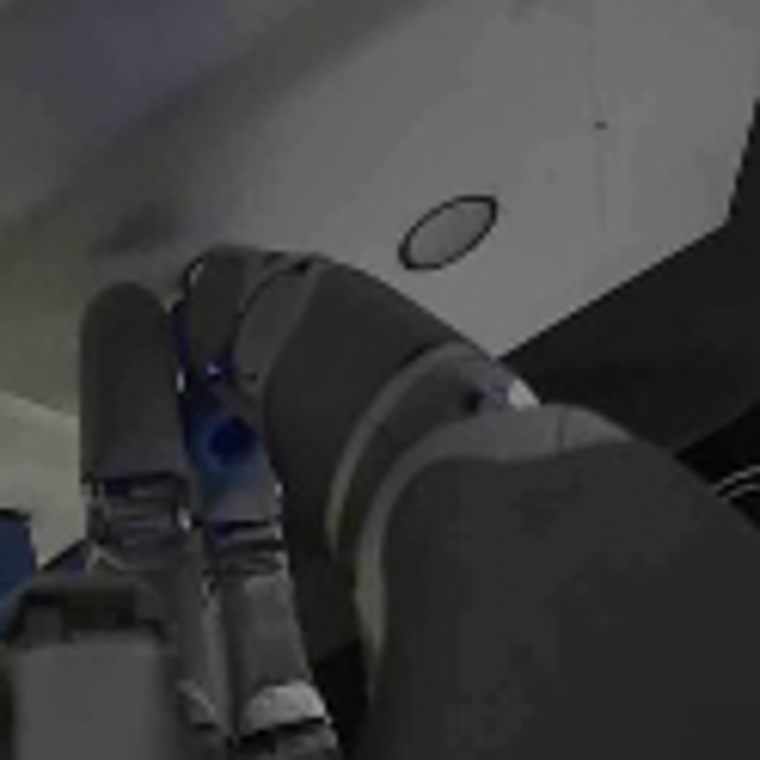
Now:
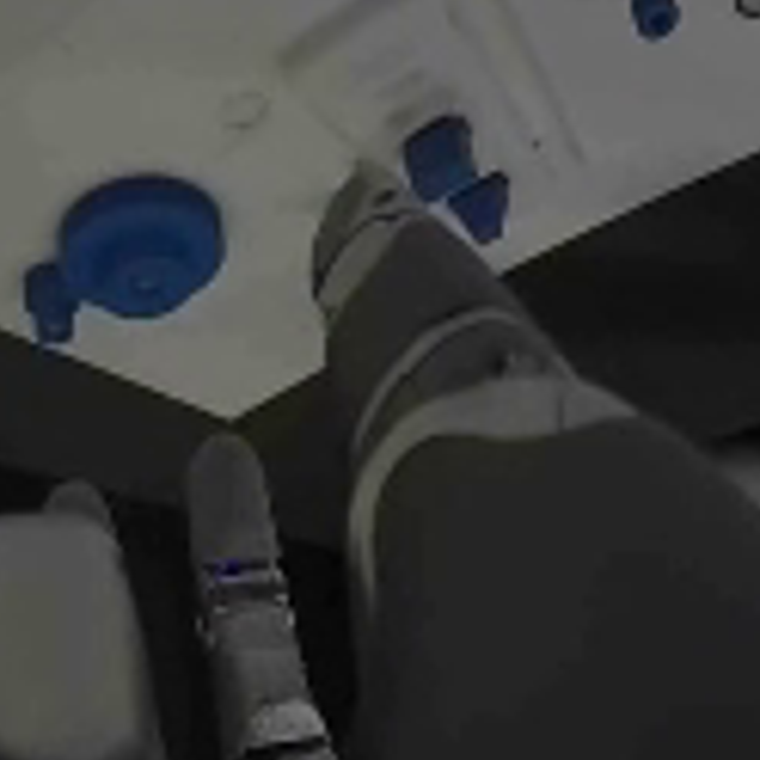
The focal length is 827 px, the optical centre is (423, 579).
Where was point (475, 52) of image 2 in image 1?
out of view
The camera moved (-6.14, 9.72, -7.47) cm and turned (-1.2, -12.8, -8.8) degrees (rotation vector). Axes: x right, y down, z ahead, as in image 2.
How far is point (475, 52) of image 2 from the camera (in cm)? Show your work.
Same point in image 1: out of view, so can't triangulate
Depth by eye ≈ 23.6 cm
